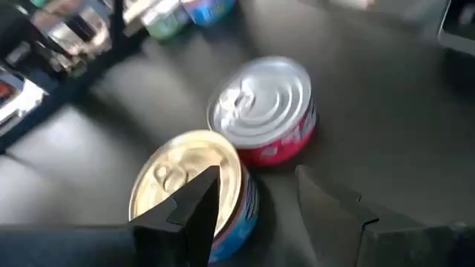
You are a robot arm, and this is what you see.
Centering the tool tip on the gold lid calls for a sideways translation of 38 mm to the left.
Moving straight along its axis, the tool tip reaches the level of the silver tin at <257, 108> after 82 mm.
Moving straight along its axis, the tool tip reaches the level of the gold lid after 57 mm.
